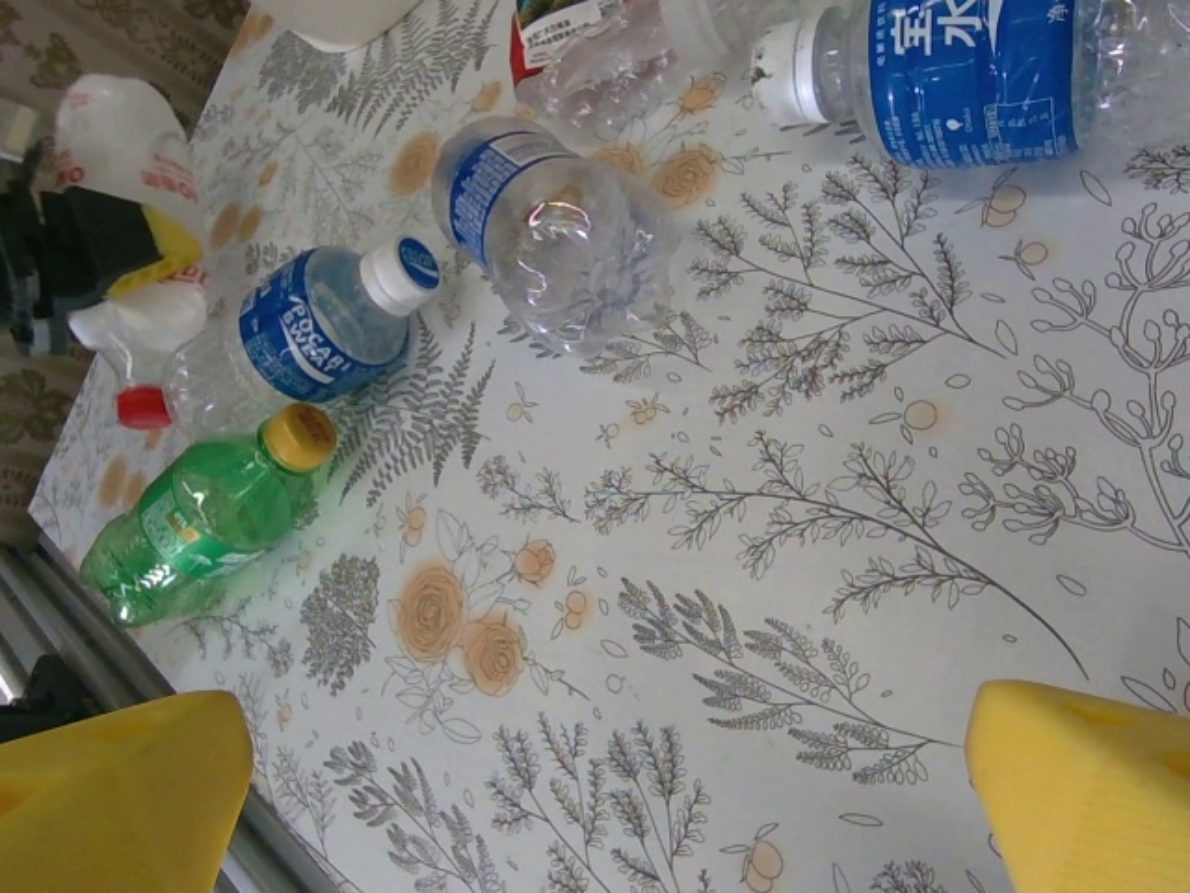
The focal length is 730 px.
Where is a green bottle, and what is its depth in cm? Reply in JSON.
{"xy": [233, 493], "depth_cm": 33.5}
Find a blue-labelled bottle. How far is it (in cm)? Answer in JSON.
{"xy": [320, 330], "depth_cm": 31.5}
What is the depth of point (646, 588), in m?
0.245
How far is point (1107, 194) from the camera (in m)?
0.197
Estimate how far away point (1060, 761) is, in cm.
7.8
